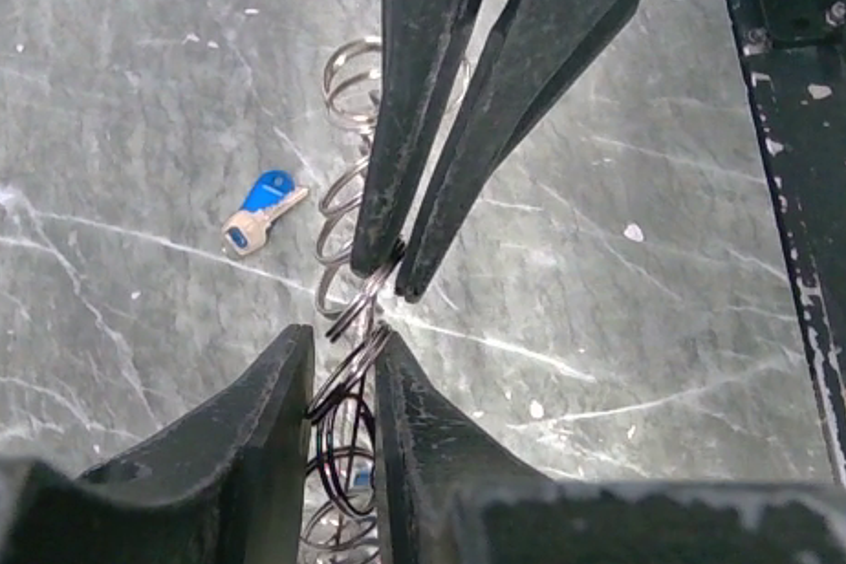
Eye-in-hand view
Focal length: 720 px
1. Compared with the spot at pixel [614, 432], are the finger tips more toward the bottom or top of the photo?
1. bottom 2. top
2.
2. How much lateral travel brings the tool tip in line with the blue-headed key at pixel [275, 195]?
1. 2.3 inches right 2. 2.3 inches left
2.
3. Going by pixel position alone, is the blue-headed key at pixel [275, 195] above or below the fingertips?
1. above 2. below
1.
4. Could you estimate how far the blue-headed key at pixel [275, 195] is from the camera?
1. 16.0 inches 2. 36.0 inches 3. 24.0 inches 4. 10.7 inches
1.
